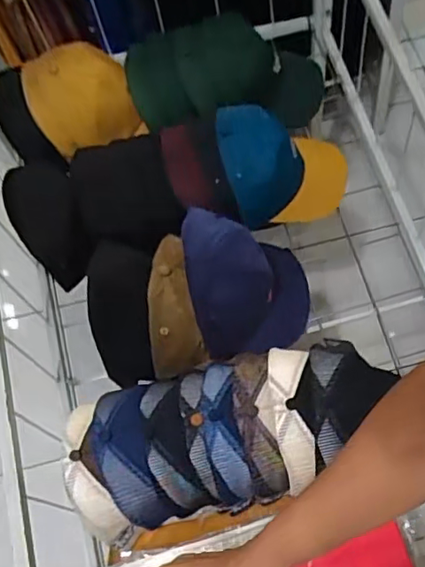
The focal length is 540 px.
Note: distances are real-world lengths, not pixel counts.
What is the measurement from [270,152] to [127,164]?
216mm

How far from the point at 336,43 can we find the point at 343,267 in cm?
52.5

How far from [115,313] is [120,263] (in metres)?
0.073

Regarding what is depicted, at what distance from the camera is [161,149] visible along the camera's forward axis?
0.890 metres

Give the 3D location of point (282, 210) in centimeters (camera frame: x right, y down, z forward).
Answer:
(11.6, -10.8, 89.2)

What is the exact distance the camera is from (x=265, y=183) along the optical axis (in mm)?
849

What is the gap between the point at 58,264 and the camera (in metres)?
0.848

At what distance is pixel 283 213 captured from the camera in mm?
896

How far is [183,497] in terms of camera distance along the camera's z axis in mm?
636

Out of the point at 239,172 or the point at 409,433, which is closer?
the point at 409,433

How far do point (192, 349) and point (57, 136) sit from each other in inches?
18.28

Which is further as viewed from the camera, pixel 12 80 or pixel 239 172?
pixel 12 80

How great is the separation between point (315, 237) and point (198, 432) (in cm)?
92.2

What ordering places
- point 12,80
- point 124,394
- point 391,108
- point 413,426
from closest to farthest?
point 413,426, point 124,394, point 12,80, point 391,108

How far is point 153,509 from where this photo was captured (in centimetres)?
63.8

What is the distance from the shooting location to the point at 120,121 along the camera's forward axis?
1018 mm

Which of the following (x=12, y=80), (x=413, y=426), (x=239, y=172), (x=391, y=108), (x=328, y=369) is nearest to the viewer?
(x=413, y=426)

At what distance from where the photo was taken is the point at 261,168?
83.9cm

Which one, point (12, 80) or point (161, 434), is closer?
point (161, 434)

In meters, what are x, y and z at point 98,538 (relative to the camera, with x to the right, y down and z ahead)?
(-0.141, 0.315, 0.650)

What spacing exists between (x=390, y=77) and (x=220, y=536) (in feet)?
4.278

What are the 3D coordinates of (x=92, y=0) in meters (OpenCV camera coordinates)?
(-0.185, -0.453, 1.083)

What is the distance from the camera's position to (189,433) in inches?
24.58
